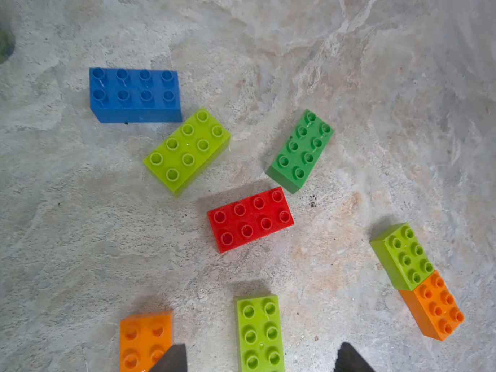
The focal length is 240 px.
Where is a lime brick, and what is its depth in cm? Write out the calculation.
Pixel: (195, 144)
Endpoints: (159, 179), (218, 121)
Size in the image = sqrt((218 - 159)^2 + (179 - 121)^2) = 83 px
Real size: about 6.0 cm
Depth = focal length * real size / size in the image = 240 * 6.0 / 83 = 17.3 cm
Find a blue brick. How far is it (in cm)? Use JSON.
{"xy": [132, 96], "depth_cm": 18.1}
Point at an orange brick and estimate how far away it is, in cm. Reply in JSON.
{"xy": [438, 315], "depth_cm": 20.1}
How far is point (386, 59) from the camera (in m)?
0.27
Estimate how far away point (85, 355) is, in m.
0.16
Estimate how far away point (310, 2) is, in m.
0.26
